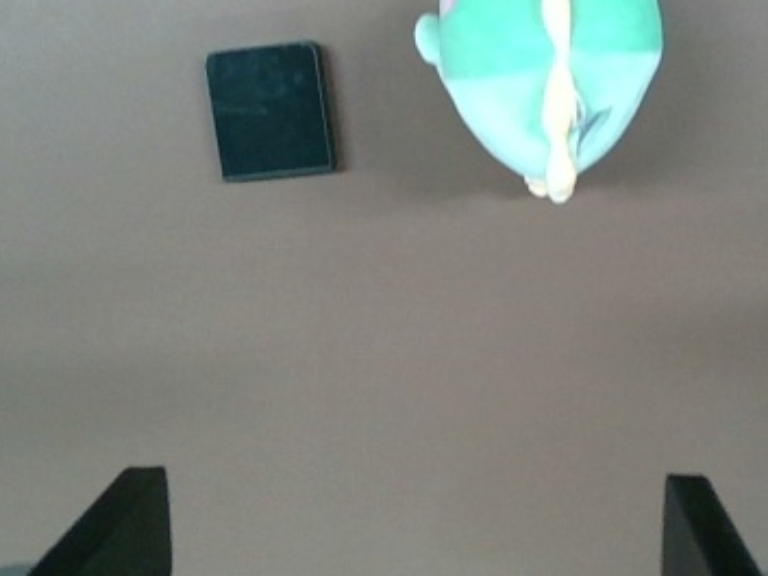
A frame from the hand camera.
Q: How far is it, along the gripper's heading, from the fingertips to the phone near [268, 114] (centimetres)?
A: Around 38.7cm.
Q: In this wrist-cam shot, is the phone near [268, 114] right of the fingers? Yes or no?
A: No.
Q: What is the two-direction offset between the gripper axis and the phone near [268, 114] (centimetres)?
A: 12.1cm left / 6.3cm up.
